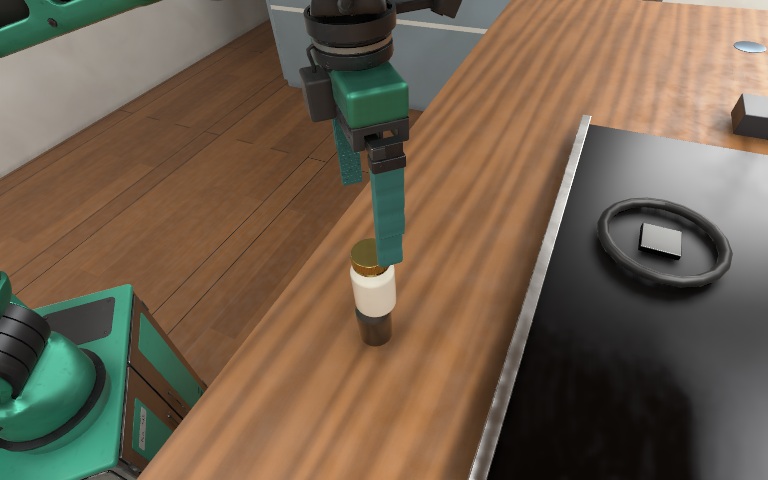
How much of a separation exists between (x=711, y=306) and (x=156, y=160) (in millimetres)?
2896

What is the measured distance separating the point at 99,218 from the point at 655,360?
263.4 cm

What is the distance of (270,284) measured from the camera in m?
1.953

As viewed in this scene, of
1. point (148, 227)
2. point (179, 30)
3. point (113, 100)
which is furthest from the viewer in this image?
point (179, 30)

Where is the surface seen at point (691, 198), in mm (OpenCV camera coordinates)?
(562, -76, 782)

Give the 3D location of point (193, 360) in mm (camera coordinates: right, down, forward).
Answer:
(-761, 481, 1706)

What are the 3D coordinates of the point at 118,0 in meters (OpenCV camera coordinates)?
(-0.175, -0.157, 0.281)

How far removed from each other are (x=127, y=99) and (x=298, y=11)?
4.999 ft

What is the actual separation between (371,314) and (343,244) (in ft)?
0.868

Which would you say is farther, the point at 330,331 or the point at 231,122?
the point at 231,122

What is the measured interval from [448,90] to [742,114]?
0.670 m

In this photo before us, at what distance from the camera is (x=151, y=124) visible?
3025 millimetres

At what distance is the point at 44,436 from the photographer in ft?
2.252

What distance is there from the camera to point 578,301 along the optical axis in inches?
25.29

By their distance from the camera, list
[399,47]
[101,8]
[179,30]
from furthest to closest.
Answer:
[179,30] > [399,47] > [101,8]

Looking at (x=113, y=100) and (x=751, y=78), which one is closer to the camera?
(x=751, y=78)

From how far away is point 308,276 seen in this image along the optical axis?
29.53 inches

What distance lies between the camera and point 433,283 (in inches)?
28.48

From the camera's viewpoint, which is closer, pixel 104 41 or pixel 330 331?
pixel 330 331

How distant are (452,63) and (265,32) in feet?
7.743

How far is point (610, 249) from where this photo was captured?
68.6 cm

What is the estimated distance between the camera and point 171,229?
225.1 centimetres

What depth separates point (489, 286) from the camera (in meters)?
0.712
